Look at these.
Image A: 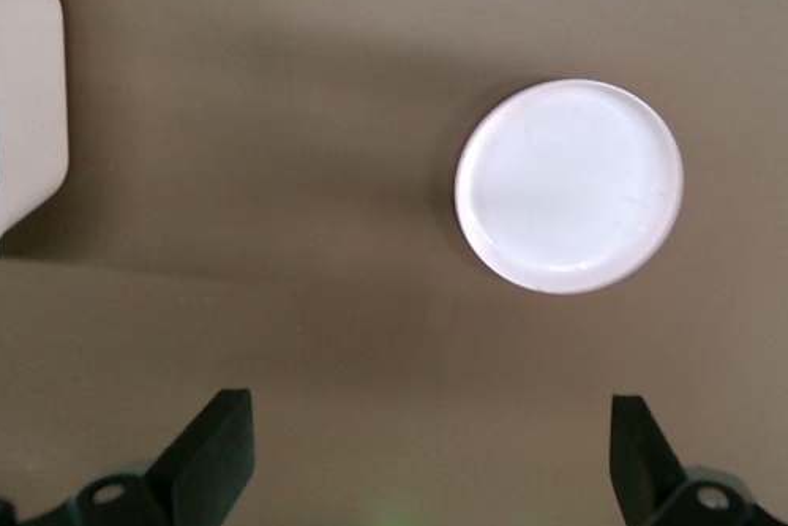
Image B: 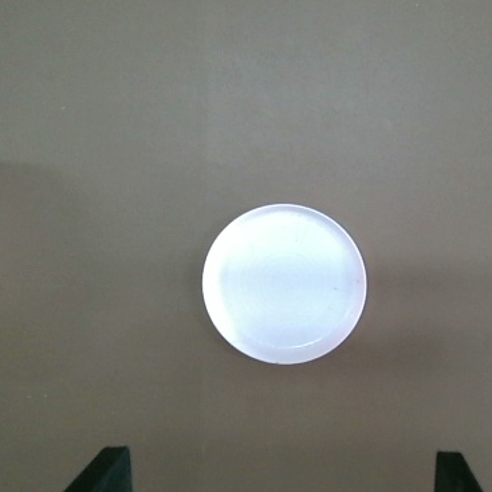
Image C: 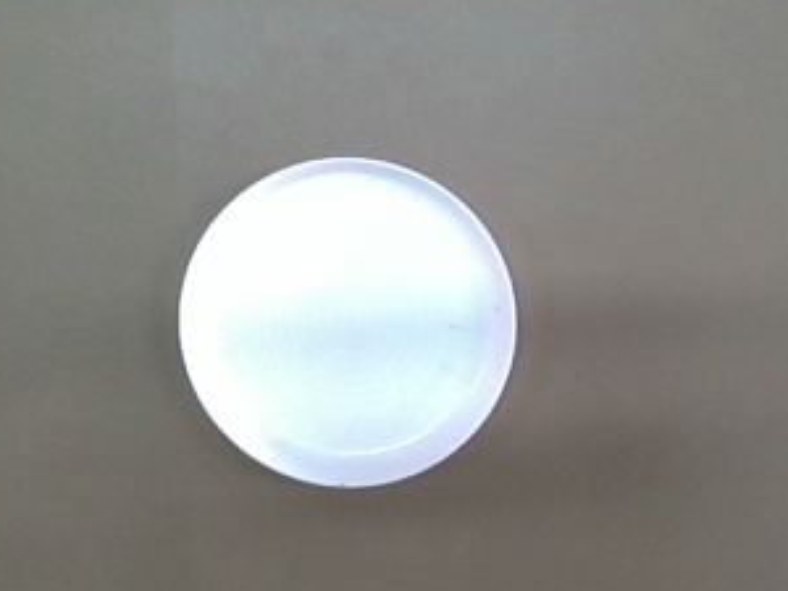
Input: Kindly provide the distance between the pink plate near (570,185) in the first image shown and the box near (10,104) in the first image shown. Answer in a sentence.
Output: The box near (10,104) in the first image shown lies at a distance from the pink plate near (570,185) in the first image shown of about 398 mm.
